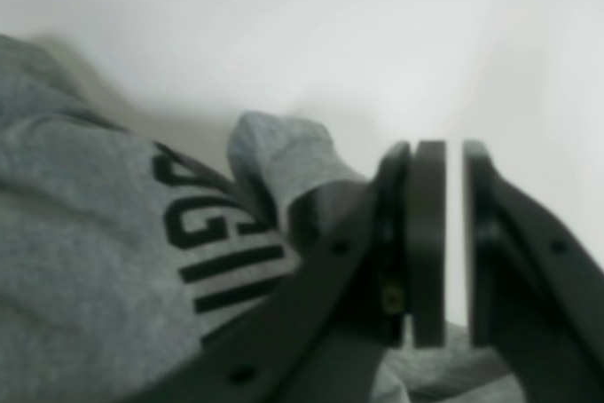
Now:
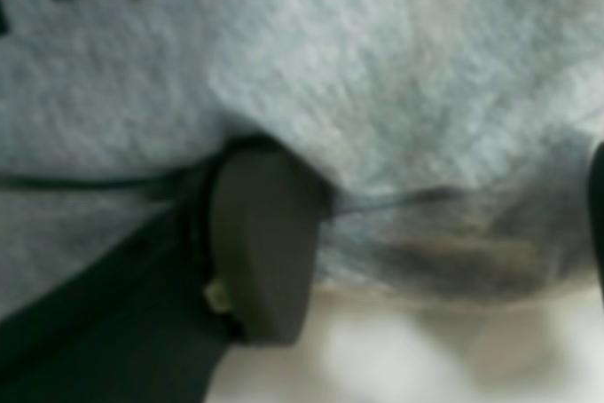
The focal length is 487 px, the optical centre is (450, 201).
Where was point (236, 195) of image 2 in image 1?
moved
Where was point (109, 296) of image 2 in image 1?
on the gripper
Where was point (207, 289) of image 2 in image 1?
on the gripper
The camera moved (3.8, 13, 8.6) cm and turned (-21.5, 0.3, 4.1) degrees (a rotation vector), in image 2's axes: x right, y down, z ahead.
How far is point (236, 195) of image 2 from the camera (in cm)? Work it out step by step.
Same point in image 1: it moved, so can't triangulate
Depth ≈ 7.6 cm
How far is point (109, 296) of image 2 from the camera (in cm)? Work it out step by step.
Same point in image 1: it moves with the camera, so can't triangulate
Depth ≈ 6.3 cm
